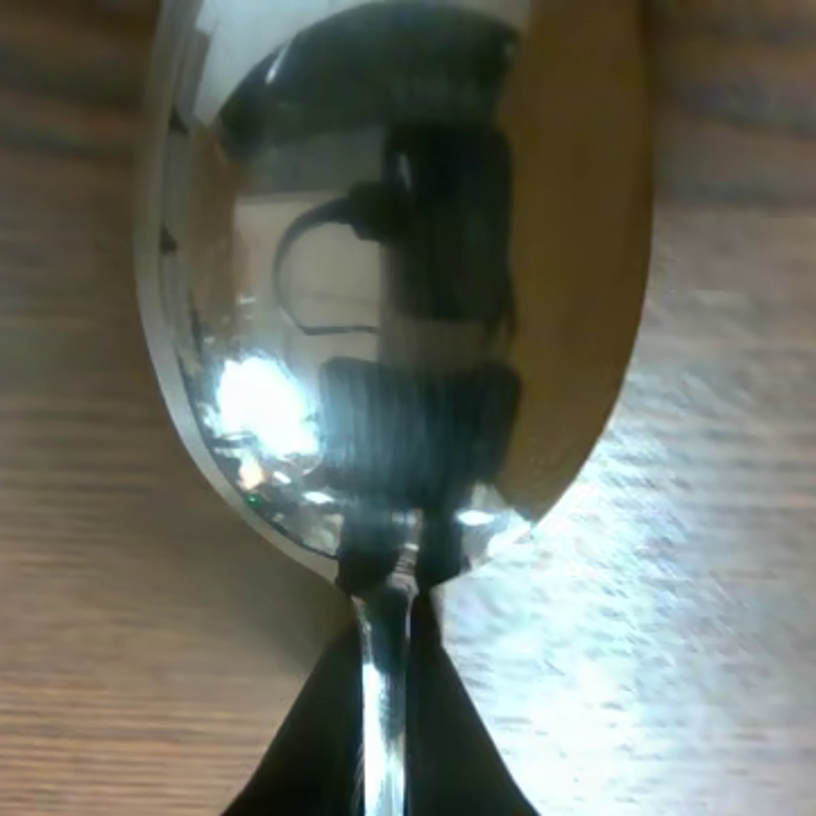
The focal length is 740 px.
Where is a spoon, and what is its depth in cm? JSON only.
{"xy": [397, 196], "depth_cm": 6.3}
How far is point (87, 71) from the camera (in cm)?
6.2
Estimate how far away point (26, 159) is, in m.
0.066
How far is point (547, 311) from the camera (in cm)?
6.9
